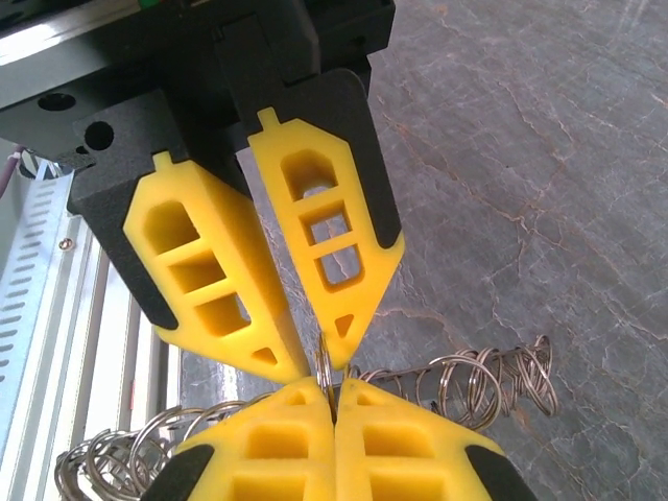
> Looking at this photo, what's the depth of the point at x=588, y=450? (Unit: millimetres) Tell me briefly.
It's 206 mm away.
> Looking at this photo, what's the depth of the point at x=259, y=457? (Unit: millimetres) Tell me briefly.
It's 72 mm away.
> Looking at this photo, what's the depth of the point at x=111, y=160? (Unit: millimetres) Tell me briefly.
It's 87 mm away.
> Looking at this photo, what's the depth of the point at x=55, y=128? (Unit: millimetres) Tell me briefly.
It's 91 mm away.
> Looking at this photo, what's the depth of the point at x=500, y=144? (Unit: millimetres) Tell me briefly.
It's 320 mm away.
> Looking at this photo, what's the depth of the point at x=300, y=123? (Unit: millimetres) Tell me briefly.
It's 88 mm away.
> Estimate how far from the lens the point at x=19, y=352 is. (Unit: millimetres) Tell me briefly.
About 282 mm.
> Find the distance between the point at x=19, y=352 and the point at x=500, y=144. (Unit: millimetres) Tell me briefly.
I'd say 384 mm.
